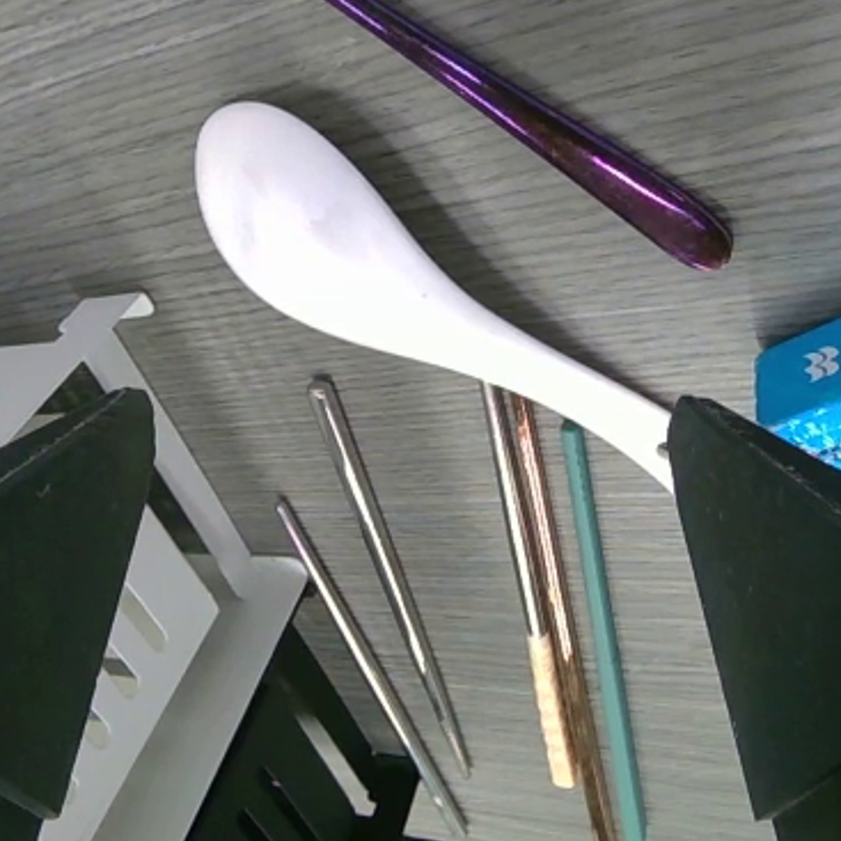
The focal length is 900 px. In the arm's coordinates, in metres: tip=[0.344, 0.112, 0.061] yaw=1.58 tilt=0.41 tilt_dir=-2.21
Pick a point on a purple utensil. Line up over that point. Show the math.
Purple utensil: pixel (681, 225)
Spot straight below the gripper: (466, 295)
Error right in the picture ≈ 0.037 m
Error up in the picture ≈ 0.019 m
Picture right, in the arm's axes = (cos(yaw), sin(yaw)) = (cos(1.58), sin(1.58)) = (-0.009, 1.000)
Picture up, in the arm's axes = (-sin(yaw), cos(yaw)) = (-1.000, -0.009)
Move = error right × picture right + error up × picture up = 0.037 × (-0.009, 1.000) + 0.019 × (-1.000, -0.009) = (-0.019, 0.037) m
Goal = tip + move = (0.344, 0.112) + (-0.019, 0.037) = (0.325, 0.149) m
Distance to move = √((-0.019)² + 0.037²) = 0.042 m
Lined up already (within 0.02 m)? 0.042 ≥ 0.02, so no
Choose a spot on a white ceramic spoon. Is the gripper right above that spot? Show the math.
White ceramic spoon: pixel (299, 225)
Spot straight below the gripper: (466, 295)
Error right in the picture ≈ -0.033 m
Error up in the picture ≈ 0.013 m
Picture right, in the arm's axes = (cos(yaw), sin(yaw)) = (cos(1.58), sin(1.58)) = (-0.009, 1.000)
Picture up, in the arm's axes = (-sin(yaw), cos(yaw)) = (-1.000, -0.009)
Move = error right × picture right + error up × picture up = -0.033 × (-0.009, 1.000) + 0.013 × (-1.000, -0.009) = (-0.013, -0.033) m
Goal = tip + move = (0.344, 0.112) + (-0.013, -0.033) = (0.331, 0.079) m
Distance to move = √((-0.013)² + (-0.033)²) = 0.035 m
Lined up (within 0.02 m)? 0.035 ≥ 0.02, so no
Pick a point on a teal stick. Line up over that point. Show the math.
Teal stick: pixel (574, 447)
Spot straight below the gripper: (466, 295)
Error right in the picture ≈ 0.024 m
Error up in the picture ≈ -0.044 m
Picture right, in the arm's axes = (cos(yaw), sin(yaw)) = (cos(1.58), sin(1.58)) = (-0.009, 1.000)
Picture up, in the arm's axes = (-sin(yaw), cos(yaw)) = (-1.000, -0.009)
Move = error right × picture right + error up × picture up = 0.024 × (-0.009, 1.000) + (-0.044) × (-1.000, -0.009) = (0.044, 0.024) m
Goal = tip + move = (0.344, 0.112) + (0.044, 0.024) = (0.388, 0.136) m
Distance to move = √(0.044² + 0.024²) = 0.050 m
Lined up already (within 0.02 m)? 0.050 ≥ 0.02, so no
